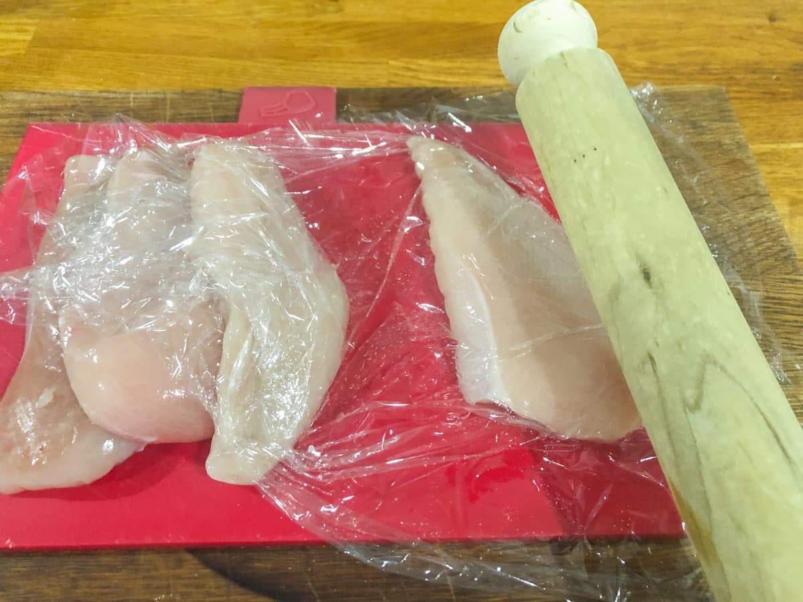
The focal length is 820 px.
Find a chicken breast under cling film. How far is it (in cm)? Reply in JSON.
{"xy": [262, 310], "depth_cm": 38.4}
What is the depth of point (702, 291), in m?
0.316
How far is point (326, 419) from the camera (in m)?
0.396
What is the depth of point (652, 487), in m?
0.388
